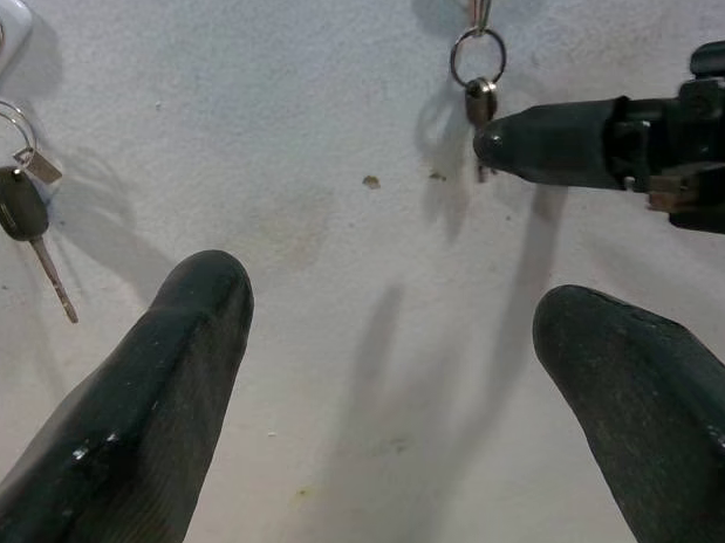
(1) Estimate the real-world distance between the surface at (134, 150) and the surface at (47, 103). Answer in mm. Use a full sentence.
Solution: Taking depth into account, the surface at (134, 150) and the surface at (47, 103) are 39 mm apart.
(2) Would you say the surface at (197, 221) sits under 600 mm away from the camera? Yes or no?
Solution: yes
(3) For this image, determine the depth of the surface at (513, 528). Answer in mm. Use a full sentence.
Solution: The surface at (513, 528) has a depth from the camera of 371 mm.
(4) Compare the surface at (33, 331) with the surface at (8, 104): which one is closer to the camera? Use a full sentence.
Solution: In this photo, of the surface at (33, 331) and the surface at (8, 104), the one closer to the camera is the surface at (8, 104).
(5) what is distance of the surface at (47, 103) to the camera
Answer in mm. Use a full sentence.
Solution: The surface at (47, 103) is at a depth of 205 mm.
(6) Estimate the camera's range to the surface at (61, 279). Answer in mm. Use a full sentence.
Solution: The distance between the lens and the surface at (61, 279) is 239 mm.
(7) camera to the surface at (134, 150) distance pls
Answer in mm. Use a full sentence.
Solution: The depth of the surface at (134, 150) is 219 mm.
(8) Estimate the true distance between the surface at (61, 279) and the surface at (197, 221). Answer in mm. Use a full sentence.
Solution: The straight-line distance between the surface at (61, 279) and the surface at (197, 221) is 76 mm.
